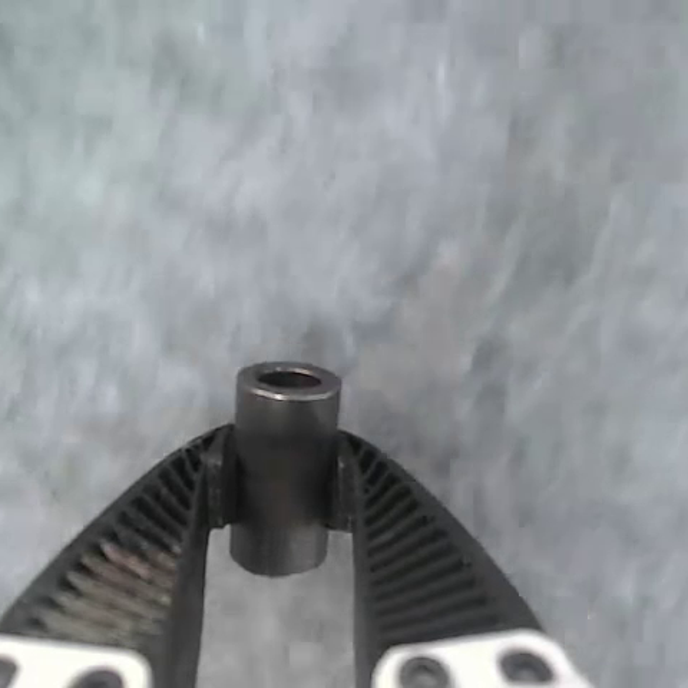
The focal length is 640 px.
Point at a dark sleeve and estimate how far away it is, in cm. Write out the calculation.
Location: (284, 465)
Endpoints: (278, 576), (290, 361)
Apparent size = √((290 - 278)² + (576 - 361)²) = 215 px
Actual size ≈ 3.8 cm
Distance = focal length · actual size / apparent size = 640 · 3.8 / 215 = 11.3 cm
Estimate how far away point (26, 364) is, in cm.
12.4
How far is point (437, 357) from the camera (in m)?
0.14
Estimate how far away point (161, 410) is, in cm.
12.8
